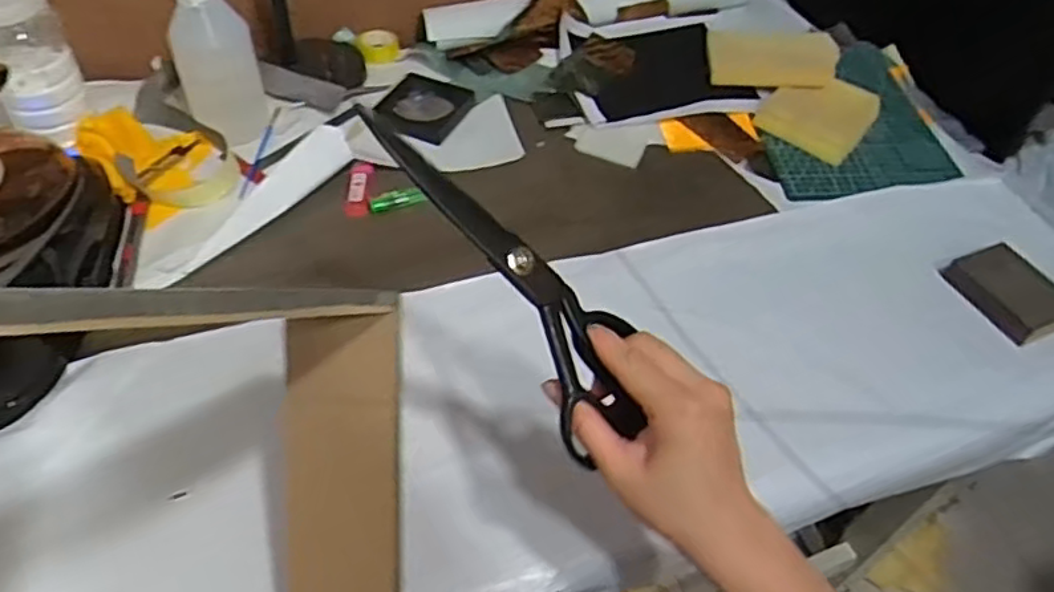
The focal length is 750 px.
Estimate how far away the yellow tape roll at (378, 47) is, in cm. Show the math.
Opposite edges: (355, 45), (399, 45)
True span across the view: about 5.5 cm
Apparent span = 399 - 355 = 44 px
Distance from the camera = focal length * true span / apparent span = 750 * 5.5 / 44 = 93.8 cm
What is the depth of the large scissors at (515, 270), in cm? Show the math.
Opposite edges: (373, 111), (596, 470)
True span across the view: about 22.7 cm
Apparent span = sqrt((596 - 373)^2 + (470 - 111)^2) = 423 px
Distance from the camera = focal length * true span / apparent span = 750 * 22.7 / 423 = 40.2 cm
